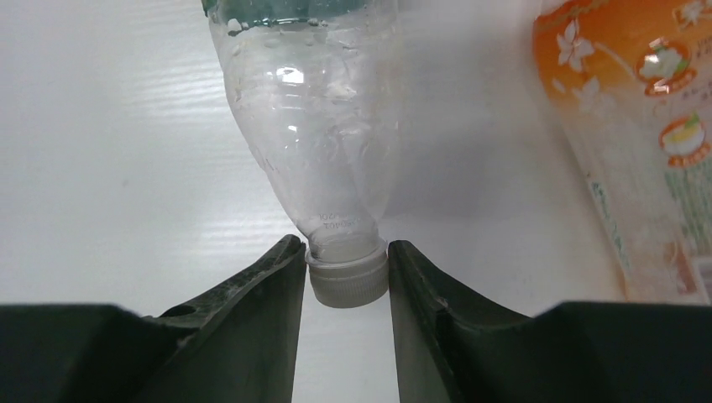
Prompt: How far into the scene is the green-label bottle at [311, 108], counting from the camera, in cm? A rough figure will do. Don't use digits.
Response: Twelve centimetres

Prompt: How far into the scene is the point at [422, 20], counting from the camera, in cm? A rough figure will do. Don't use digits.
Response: Sixteen centimetres

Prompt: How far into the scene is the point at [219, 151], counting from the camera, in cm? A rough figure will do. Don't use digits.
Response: Eighteen centimetres

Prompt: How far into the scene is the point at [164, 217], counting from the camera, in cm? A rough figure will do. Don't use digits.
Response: Twenty centimetres

